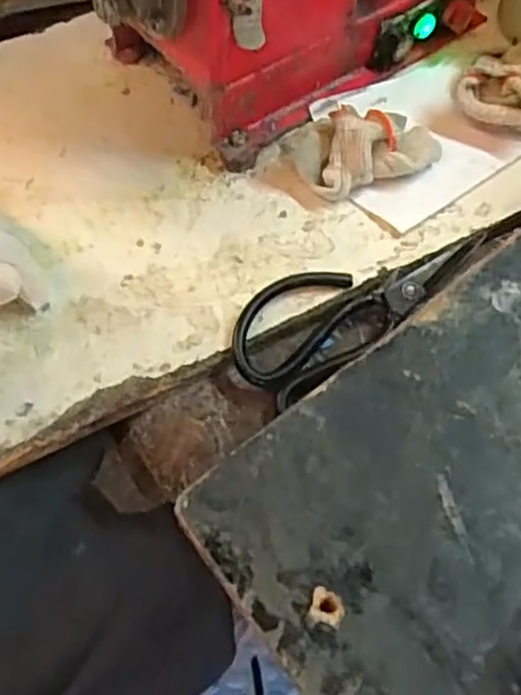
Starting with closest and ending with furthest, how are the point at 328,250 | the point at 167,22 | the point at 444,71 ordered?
the point at 167,22 < the point at 328,250 < the point at 444,71

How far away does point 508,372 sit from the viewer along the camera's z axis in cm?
21.6

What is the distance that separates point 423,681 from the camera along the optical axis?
17.7 centimetres

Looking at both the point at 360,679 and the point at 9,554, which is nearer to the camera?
the point at 360,679

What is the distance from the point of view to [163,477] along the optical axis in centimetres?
40.8

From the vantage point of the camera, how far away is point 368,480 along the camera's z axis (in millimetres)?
201

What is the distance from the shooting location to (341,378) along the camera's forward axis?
218 millimetres

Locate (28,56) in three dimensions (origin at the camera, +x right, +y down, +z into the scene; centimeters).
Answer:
(-18.8, -23.7, 52.8)

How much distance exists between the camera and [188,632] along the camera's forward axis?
1.486 ft

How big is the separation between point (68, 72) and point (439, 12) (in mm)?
299

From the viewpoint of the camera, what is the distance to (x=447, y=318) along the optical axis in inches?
8.91

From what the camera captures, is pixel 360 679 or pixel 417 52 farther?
pixel 417 52

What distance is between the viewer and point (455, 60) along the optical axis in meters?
0.542

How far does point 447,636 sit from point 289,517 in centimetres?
4.8

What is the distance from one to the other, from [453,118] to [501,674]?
407mm

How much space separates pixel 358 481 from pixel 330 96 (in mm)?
373

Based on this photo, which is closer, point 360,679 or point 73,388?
point 360,679

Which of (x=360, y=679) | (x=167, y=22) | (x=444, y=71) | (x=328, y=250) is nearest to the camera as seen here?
(x=360, y=679)

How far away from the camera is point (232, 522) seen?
19.8cm

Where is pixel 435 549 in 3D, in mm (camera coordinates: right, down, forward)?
(46, 52, 192)

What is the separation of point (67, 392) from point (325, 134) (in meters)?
0.237

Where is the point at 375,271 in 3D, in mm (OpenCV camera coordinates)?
(74, -51, 444)
